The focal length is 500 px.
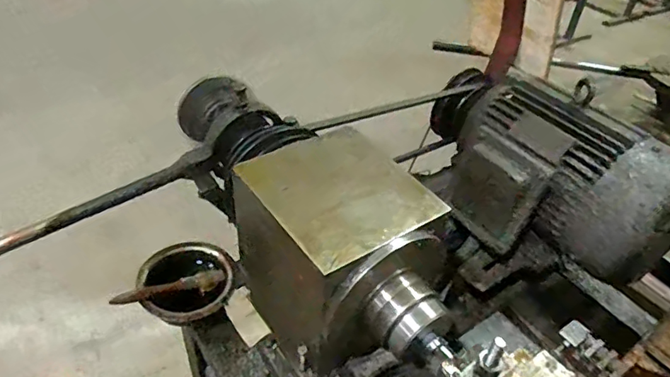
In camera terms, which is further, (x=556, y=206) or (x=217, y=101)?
(x=217, y=101)

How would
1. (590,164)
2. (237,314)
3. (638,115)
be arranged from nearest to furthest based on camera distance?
1. (590,164)
2. (638,115)
3. (237,314)

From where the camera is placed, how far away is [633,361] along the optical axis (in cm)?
54.3

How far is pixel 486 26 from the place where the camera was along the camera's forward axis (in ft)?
3.238

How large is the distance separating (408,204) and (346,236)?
0.267 ft

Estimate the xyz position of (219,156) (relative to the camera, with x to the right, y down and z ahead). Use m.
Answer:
(-0.149, -0.041, 0.652)

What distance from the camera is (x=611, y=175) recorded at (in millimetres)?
611

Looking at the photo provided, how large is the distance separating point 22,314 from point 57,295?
0.347 feet

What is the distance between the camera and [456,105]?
80.2 centimetres

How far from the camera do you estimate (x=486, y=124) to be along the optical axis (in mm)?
699

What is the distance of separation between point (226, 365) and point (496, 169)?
1.478 feet

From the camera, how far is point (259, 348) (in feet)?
2.261

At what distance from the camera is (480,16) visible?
0.989 meters

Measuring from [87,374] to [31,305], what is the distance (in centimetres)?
33.9

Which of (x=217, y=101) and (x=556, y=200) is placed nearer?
(x=556, y=200)

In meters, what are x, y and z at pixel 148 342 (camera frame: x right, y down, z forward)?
(-0.540, 0.446, 1.476)

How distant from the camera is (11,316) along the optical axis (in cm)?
157.5

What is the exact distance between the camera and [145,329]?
1496 millimetres

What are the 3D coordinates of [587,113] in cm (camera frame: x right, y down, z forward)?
(33.6, -10.0, 66.0)

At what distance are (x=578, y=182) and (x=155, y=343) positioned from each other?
1.265 metres

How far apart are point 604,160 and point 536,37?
0.360 m

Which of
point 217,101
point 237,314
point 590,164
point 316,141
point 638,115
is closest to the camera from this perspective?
point 316,141

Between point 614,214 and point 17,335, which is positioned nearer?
point 614,214
